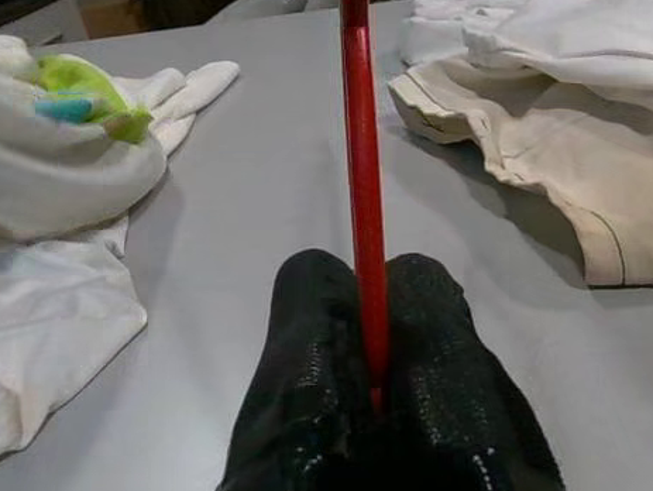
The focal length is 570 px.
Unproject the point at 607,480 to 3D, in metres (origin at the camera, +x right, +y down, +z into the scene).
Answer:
(0.083, 0.069, 0.165)

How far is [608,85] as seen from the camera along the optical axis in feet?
0.944

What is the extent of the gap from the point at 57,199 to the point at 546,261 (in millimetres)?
238

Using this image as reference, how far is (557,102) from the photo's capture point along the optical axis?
322 mm

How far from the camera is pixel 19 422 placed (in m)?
0.204

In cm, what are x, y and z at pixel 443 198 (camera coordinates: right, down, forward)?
(6.4, -2.6, 30.8)

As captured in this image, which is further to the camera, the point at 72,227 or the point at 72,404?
the point at 72,227

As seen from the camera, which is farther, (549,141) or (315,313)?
(549,141)

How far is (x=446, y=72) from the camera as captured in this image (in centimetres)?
36.4

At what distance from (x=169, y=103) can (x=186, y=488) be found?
376 mm

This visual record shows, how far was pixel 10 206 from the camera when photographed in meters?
0.267

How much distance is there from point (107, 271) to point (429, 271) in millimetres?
231

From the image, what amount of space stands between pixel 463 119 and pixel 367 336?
269 millimetres

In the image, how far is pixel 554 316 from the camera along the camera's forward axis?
22.4cm

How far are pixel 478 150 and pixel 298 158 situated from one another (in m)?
0.115

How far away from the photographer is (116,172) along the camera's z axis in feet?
1.036

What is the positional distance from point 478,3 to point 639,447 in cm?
47.4

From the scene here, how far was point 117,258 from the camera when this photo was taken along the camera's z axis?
0.296 meters

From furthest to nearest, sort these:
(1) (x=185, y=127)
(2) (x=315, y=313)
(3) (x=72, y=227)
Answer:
(1) (x=185, y=127), (3) (x=72, y=227), (2) (x=315, y=313)

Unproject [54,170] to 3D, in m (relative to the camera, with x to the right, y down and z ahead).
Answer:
(-0.134, -0.037, 0.278)

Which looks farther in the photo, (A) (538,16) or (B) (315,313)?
(A) (538,16)

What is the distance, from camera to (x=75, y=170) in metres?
0.293

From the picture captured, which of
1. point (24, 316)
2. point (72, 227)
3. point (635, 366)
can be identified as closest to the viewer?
point (635, 366)
